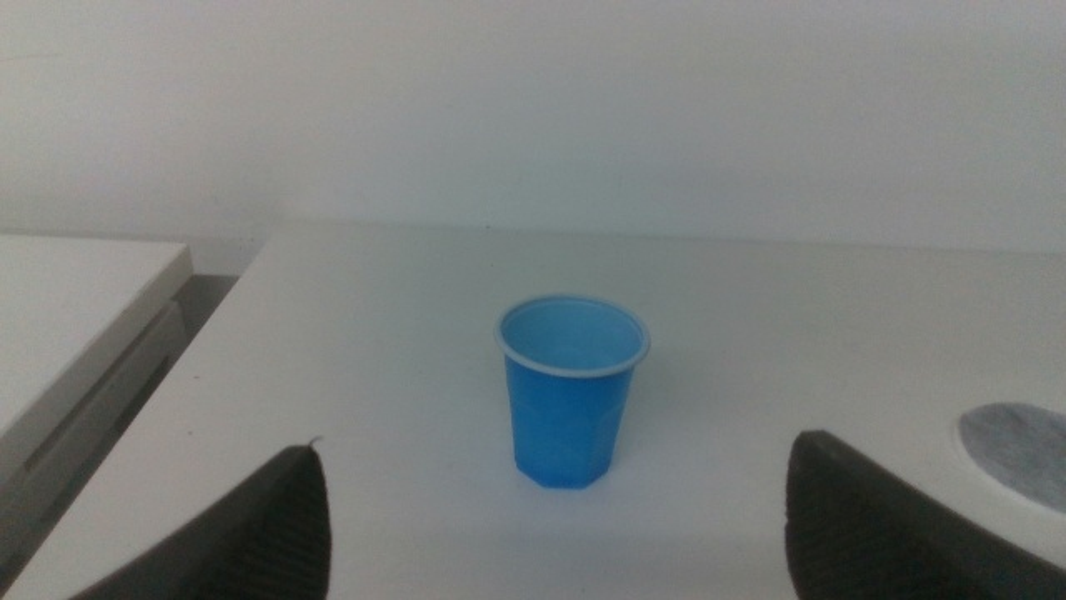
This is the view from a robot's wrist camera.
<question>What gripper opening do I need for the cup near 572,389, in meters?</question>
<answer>0.057 meters.</answer>
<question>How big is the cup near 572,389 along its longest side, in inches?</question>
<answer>3.6 inches.</answer>
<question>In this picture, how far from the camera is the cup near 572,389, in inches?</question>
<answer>12.8 inches.</answer>
